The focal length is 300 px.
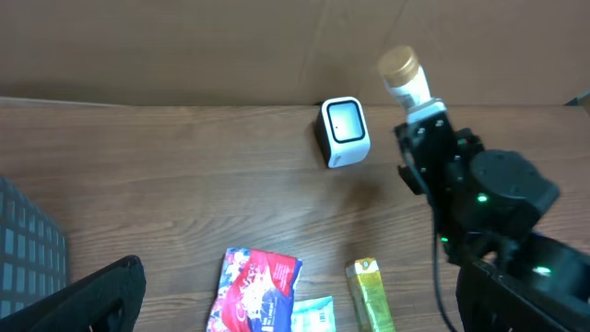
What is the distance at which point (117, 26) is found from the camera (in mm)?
479

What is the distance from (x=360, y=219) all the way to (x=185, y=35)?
46.7 cm

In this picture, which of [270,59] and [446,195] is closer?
[446,195]

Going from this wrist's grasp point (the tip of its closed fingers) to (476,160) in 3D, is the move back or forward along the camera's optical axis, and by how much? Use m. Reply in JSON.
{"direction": "forward", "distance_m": 0.184}

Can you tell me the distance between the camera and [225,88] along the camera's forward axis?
0.633 m

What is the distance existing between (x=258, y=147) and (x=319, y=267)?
0.272 meters

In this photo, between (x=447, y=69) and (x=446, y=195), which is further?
(x=447, y=69)

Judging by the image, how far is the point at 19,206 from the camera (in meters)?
0.352

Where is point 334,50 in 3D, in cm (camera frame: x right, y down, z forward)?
(7.1, -22.5, 57.5)

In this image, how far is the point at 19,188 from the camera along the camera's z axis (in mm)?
514

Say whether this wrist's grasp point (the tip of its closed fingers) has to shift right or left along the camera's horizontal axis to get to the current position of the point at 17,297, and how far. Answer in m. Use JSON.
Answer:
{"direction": "left", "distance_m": 0.292}

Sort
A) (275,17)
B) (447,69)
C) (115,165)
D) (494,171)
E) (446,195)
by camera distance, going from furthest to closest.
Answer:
(447,69), (115,165), (275,17), (446,195), (494,171)

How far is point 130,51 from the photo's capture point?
1.719 feet

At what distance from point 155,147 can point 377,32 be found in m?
0.480

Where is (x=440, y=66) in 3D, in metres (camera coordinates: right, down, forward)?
(0.314, -0.220, 0.654)

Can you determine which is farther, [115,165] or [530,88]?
[530,88]

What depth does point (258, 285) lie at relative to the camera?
446 millimetres

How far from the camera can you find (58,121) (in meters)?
0.583

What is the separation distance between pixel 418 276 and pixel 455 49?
46.2 cm

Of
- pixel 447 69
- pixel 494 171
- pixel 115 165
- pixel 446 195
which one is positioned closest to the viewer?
pixel 494 171

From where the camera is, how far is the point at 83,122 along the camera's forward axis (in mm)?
590

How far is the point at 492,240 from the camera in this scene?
0.939ft

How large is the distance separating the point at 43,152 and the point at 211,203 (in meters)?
0.325

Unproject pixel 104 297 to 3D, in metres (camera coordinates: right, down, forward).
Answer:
(-0.045, 0.030, 0.069)

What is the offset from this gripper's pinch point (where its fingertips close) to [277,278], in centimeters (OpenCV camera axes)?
(-2.9, 13.8, 36.3)

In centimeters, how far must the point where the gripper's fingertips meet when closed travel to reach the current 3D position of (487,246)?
27.6

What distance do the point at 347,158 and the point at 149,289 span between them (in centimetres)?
55.3
